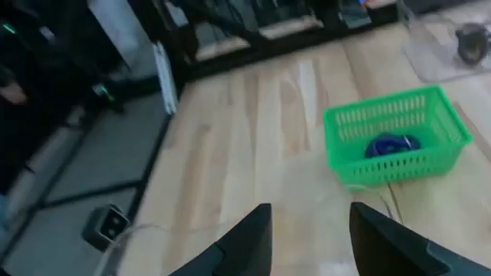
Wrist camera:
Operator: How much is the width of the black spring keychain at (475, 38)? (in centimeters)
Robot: 6.5 centimeters.
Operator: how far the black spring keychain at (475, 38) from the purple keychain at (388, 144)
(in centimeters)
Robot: 25.0 centimeters.
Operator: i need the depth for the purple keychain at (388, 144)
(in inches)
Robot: 15.2 inches.
